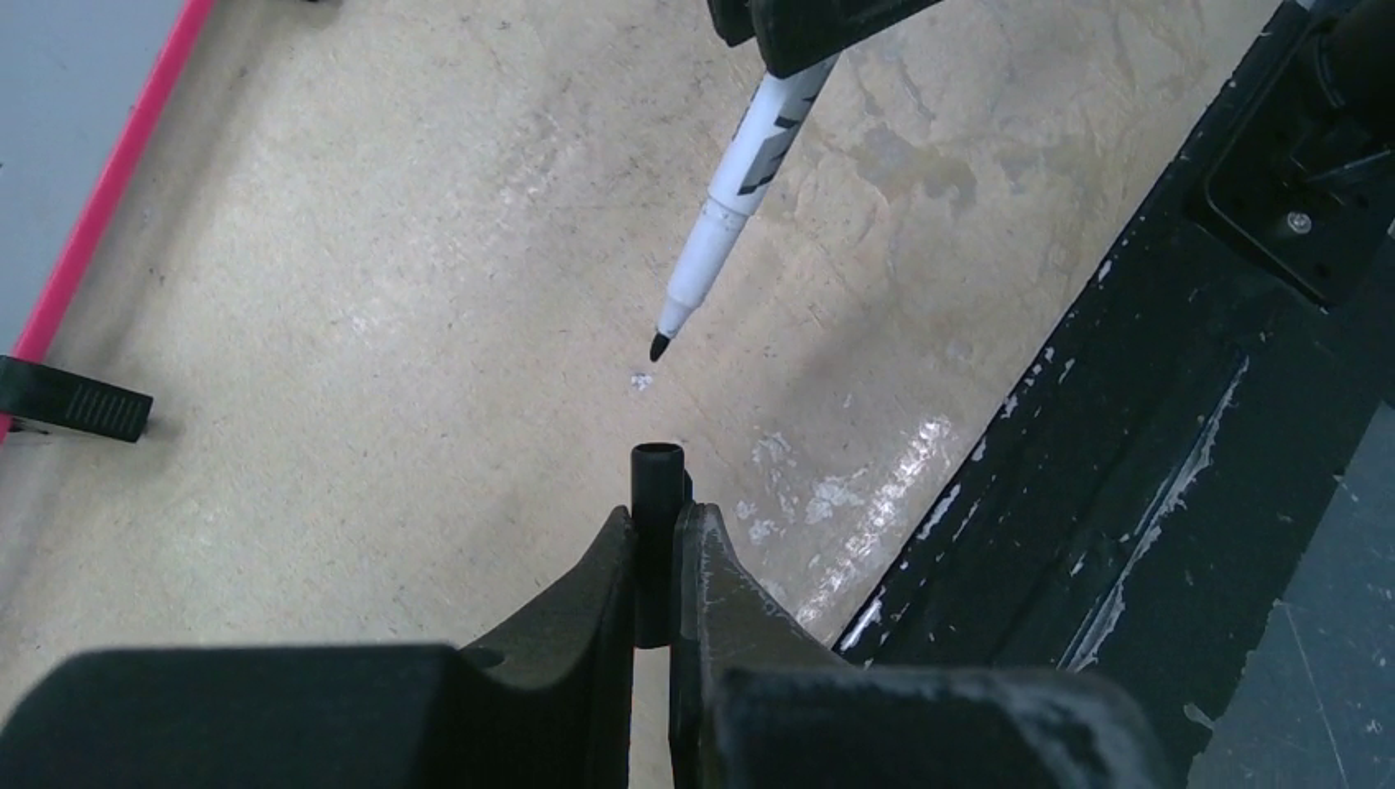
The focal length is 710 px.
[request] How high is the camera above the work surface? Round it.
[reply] The camera is 21cm above the work surface.
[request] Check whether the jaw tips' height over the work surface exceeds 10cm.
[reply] no
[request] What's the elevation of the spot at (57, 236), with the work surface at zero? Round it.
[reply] Relative to the work surface, the height of the spot at (57, 236) is 2cm.
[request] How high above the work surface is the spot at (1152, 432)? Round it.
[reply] Measured up from the work surface, the spot at (1152, 432) is at 0cm.
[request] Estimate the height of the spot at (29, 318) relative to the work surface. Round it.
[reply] The spot at (29, 318) is 2cm above the work surface.
